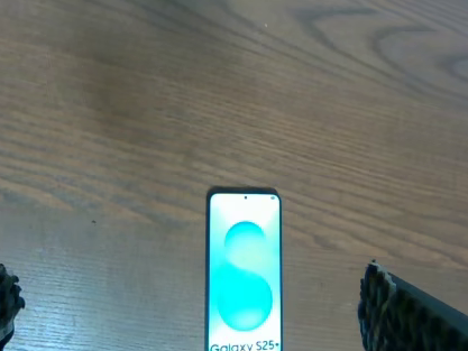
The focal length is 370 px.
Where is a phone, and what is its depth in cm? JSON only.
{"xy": [242, 294], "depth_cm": 34.4}
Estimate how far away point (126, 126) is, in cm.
34.4
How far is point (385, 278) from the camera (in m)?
0.089
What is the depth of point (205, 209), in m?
0.353
